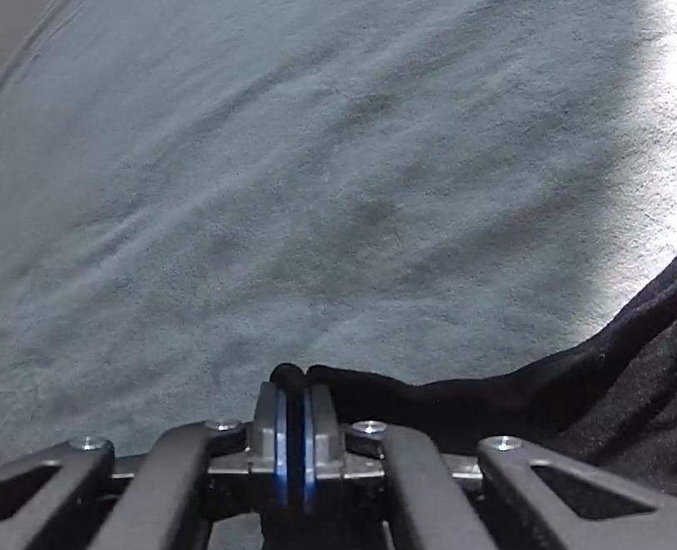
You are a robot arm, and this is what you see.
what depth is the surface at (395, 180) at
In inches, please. 10 inches
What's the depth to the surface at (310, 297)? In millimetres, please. 246 millimetres
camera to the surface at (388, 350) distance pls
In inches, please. 8 inches
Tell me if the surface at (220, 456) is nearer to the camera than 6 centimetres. No
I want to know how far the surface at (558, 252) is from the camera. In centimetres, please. 20 centimetres
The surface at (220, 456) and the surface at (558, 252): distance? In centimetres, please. 14 centimetres
